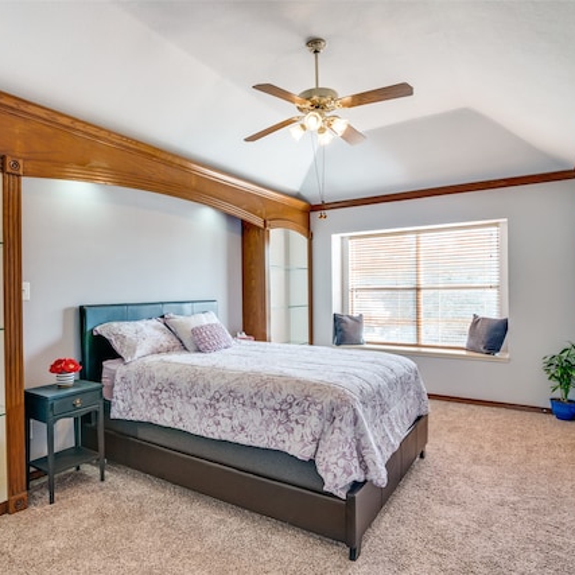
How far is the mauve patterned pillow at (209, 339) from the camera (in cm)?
381.9
